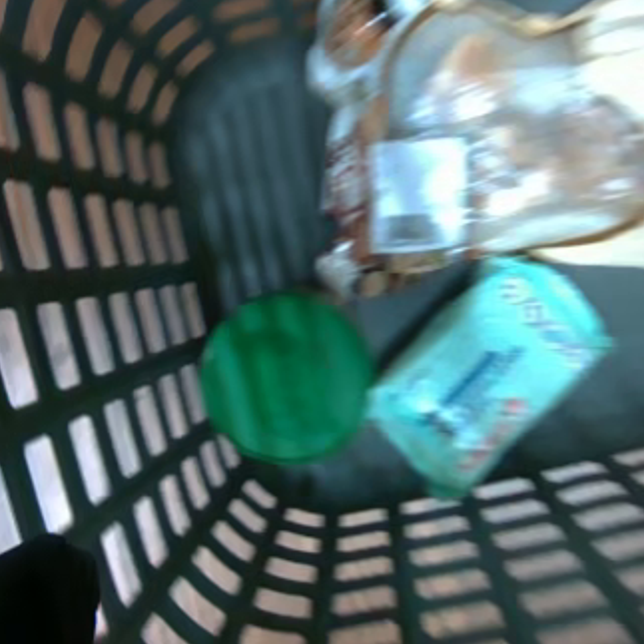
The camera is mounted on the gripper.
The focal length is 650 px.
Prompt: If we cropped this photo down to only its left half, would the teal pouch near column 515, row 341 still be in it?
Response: no

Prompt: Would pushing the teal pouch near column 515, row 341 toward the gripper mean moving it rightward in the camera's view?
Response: no

